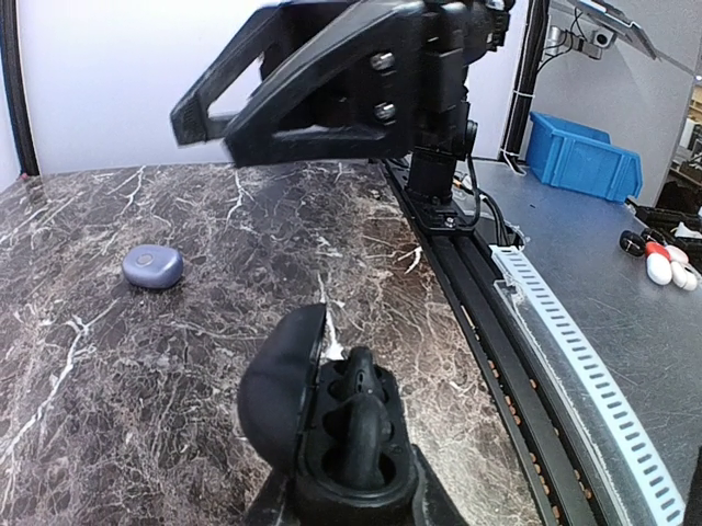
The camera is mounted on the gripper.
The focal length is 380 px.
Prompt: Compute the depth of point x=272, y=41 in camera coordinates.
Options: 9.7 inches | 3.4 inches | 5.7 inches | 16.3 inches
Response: 5.7 inches

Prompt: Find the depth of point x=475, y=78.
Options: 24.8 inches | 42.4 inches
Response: 24.8 inches

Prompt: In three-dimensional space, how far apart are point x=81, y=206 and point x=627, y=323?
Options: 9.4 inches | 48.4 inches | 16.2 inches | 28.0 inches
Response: 28.0 inches

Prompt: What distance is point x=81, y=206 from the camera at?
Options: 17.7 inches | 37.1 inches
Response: 17.7 inches

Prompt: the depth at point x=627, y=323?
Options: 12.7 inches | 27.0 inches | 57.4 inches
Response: 12.7 inches

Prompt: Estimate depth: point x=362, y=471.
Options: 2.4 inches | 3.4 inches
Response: 2.4 inches

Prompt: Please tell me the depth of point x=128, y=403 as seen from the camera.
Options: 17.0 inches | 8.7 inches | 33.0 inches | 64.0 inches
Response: 8.7 inches

